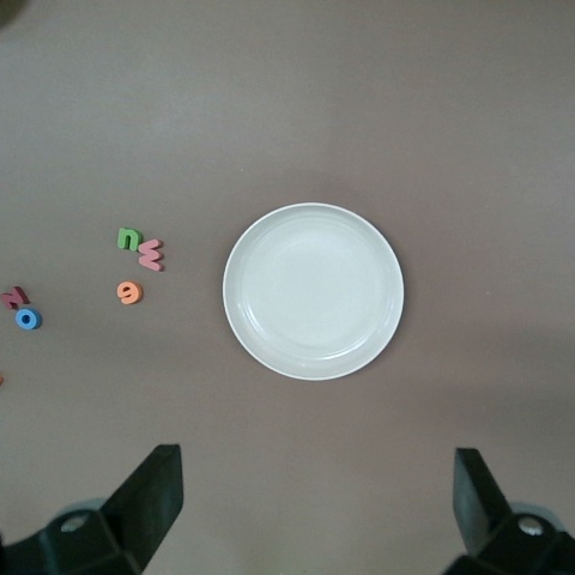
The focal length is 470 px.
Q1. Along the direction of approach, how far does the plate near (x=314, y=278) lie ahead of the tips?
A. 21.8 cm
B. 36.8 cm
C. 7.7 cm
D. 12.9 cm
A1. B. 36.8 cm

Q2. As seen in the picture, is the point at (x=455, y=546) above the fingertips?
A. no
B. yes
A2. A. no

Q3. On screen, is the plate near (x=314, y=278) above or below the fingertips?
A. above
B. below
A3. A. above

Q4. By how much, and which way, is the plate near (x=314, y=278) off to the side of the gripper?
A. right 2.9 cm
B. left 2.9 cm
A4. B. left 2.9 cm

